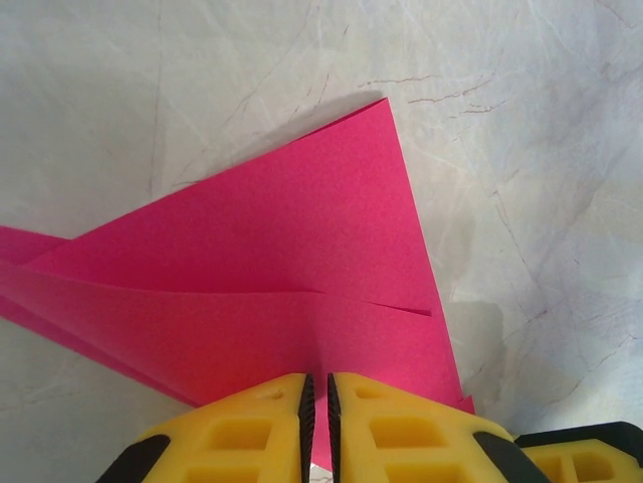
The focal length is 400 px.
Which of the paper at (301, 242) or the spot at pixel (494, 298) is the shorter distance from the camera? Answer: the paper at (301, 242)
How far is the spot at pixel (209, 317) from me, looking through this camera? (in meters) No need to be exact. Answer: roughly 0.08 m
How much larger is the depth of the spot at pixel (622, 257) than that of the spot at pixel (326, 438)? (in meters) No need to be exact. Answer: roughly 0.07 m
What distance separates the spot at pixel (266, 120) from the camera? (in meters) No need to be exact. Answer: roughly 0.08 m
Which is farther from the spot the photo was taken from, the spot at pixel (525, 75) or the spot at pixel (302, 324)? Answer: the spot at pixel (525, 75)
Could you tell me how far apart the spot at pixel (326, 438) and the paper at (301, 242) really are? (in meters) No need to be exact. Answer: roughly 0.05 m
